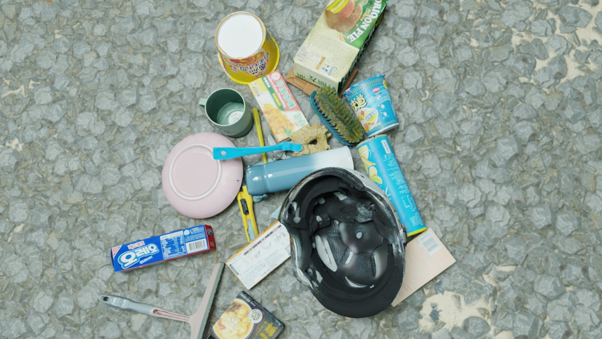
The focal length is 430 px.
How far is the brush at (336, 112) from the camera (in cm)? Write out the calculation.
Edges: (315, 89), (358, 142)
Physical size parallel to the image plane ≈ 14.5 cm
Size in pixels = sqrt((358 - 315)^2 + (142 - 89)^2) = 68 px
Distance = focal length * physical size / size in pixels = 430 * 14.5 / 68 = 91.7 cm
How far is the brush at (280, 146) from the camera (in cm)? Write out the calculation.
Edges: (213, 158), (326, 136)
Physical size parallel to the image plane ≈ 23.8 cm
Size in pixels = sqrt((326 - 213)^2 + (158 - 136)^2) = 115 px
Distance = focal length * physical size / size in pixels = 430 * 23.8 / 115 = 89.0 cm
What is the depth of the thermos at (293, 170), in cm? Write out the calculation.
Edges: (246, 182), (352, 160)
Physical size parallel to the image plane ≈ 22.3 cm
Size in pixels = sqrt((352 - 246)^2 + (182 - 160)^2) = 108 px
Distance = focal length * physical size / size in pixels = 430 * 22.3 / 108 = 88.8 cm
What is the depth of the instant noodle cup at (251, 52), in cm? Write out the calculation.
Edges: (229, 14), (260, 77)
Physical size parallel to the image plane ≈ 15.4 cm
Size in pixels = sqrt((260 - 229)^2 + (77 - 14)^2) = 70 px
Distance = focal length * physical size / size in pixels = 430 * 15.4 / 70 = 94.6 cm
